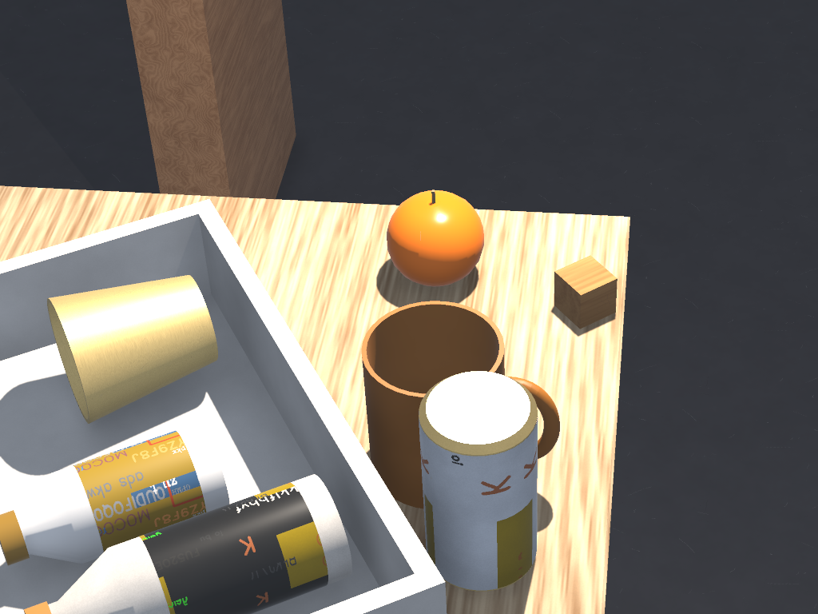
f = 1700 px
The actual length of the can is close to 0.133 metres.
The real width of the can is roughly 0.064 metres.
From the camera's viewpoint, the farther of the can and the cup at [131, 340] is the cup.
